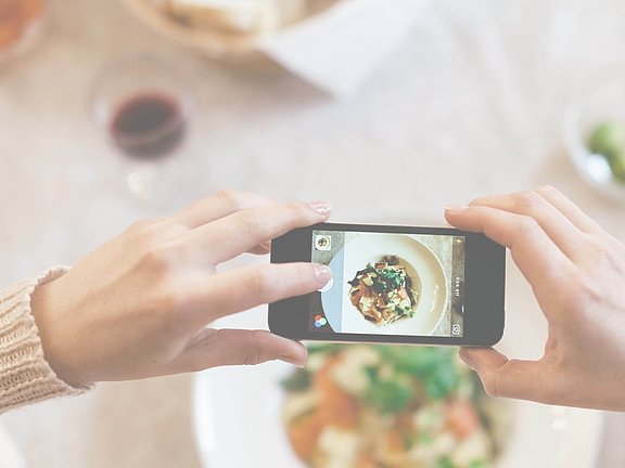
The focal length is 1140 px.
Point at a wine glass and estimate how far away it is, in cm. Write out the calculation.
Pixel: (142, 116)
Opposite edges: (137, 54), (150, 200)
Size in the image = √((150 − 137)² + (200 − 54)²) = 147 px
True size ≈ 10.2 cm
Distance from the camera = focal length × true size ÷ size in the image = 1140 × 10.2 ÷ 147 = 79.1 cm
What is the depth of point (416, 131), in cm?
78.6
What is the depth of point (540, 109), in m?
0.784
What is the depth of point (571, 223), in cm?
53.2
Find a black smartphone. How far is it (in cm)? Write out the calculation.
Pixel: (395, 286)
Opposite edges: (271, 260), (504, 288)
Size in the image = √((504 − 271)² + (288 − 260)²) = 235 px
True size ≈ 11.5 cm
Distance from the camera = focal length × true size ÷ size in the image = 1140 × 11.5 ÷ 235 = 55.8 cm
